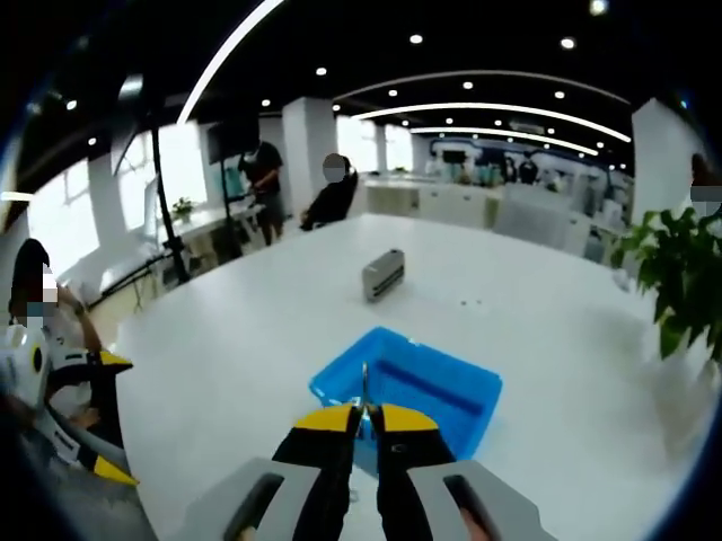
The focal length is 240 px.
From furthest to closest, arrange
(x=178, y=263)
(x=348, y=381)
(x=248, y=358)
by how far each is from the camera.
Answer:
(x=178, y=263) → (x=248, y=358) → (x=348, y=381)

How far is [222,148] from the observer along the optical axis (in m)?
1.252

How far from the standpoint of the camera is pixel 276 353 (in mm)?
338

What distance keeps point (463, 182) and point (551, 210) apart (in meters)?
4.012

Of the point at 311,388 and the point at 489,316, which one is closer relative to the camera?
the point at 311,388

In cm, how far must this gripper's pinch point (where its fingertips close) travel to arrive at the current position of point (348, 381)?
16.0

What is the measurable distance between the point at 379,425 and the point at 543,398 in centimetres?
28.2

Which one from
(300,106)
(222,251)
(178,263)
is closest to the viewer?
(178,263)

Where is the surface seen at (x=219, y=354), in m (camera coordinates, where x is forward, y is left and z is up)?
(0.331, 0.239, -0.113)

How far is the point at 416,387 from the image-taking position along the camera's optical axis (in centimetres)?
27.1

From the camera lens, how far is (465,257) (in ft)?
2.047

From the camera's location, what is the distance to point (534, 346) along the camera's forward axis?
306 millimetres

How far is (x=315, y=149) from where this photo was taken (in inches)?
129.57

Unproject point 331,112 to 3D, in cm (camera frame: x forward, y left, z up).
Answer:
(318.5, 55.5, 290.5)

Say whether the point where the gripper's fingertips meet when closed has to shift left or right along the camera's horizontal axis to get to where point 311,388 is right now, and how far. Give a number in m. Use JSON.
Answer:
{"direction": "left", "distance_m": 0.057}

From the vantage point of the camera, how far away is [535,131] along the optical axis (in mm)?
3055

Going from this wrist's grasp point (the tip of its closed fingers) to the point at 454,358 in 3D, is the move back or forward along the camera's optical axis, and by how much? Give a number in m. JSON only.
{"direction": "forward", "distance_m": 0.118}

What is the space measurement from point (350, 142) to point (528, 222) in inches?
182.08

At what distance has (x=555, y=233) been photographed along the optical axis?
1.033 meters

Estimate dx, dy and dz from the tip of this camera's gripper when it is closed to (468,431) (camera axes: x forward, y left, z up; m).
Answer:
(0.083, -0.110, -0.097)

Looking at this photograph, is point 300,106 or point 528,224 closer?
point 528,224

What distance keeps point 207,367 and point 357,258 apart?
1.512 ft

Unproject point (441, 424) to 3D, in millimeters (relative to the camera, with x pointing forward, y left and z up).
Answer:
(222, -85, -152)

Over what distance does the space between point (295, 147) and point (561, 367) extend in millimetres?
4089

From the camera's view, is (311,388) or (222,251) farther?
(222,251)

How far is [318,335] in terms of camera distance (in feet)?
1.231

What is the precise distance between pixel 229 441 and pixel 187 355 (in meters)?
0.205
